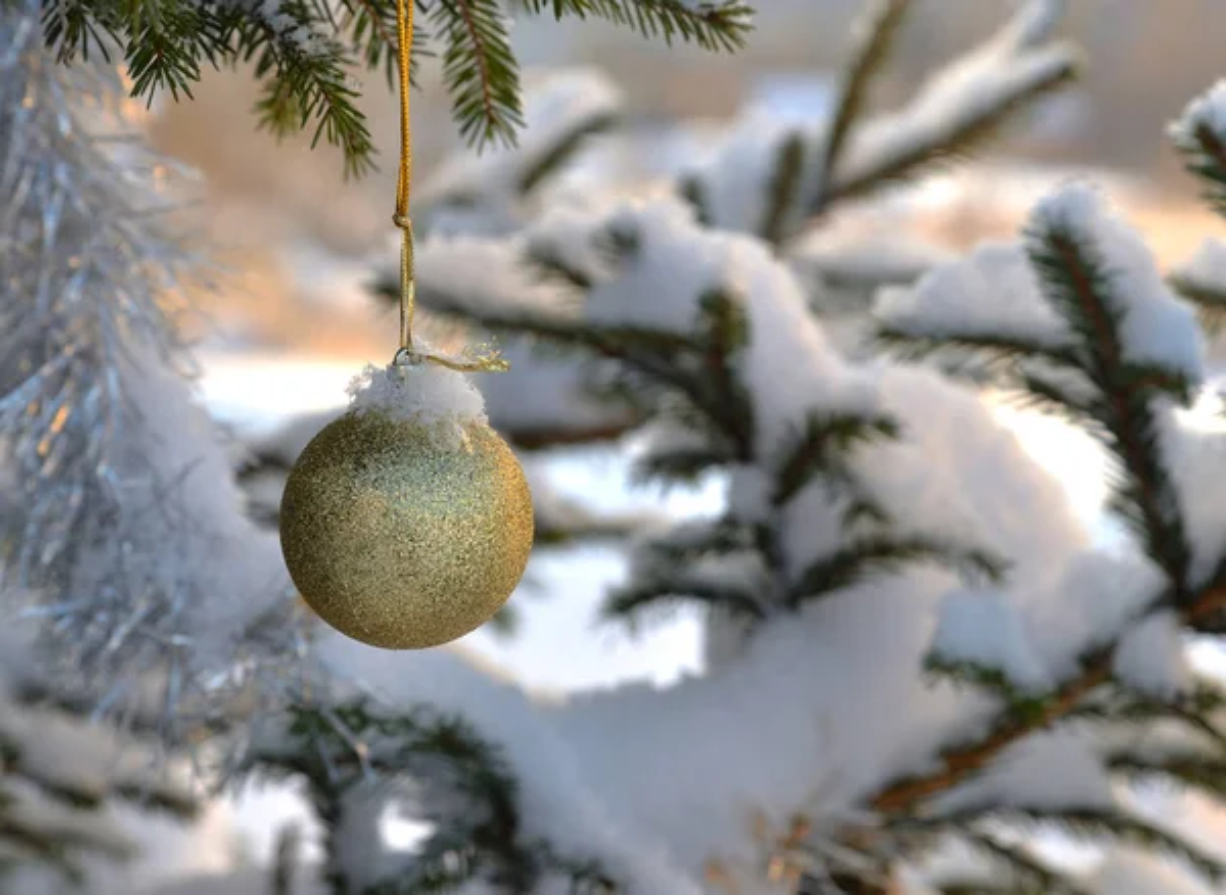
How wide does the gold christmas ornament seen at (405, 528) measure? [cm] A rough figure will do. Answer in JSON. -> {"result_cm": 6}
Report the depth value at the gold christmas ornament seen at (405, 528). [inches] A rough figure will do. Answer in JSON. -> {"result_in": 16}
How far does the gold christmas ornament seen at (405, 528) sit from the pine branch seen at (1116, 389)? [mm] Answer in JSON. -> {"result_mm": 234}
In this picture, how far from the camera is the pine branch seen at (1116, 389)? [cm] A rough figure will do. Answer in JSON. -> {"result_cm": 53}
